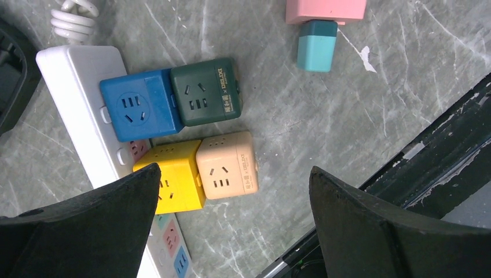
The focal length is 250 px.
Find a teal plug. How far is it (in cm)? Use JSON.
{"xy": [319, 30], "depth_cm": 22.4}
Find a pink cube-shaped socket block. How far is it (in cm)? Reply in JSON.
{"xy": [341, 11], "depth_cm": 21.1}
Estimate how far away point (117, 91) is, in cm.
22.0
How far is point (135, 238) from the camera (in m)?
0.115
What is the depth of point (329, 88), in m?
0.291
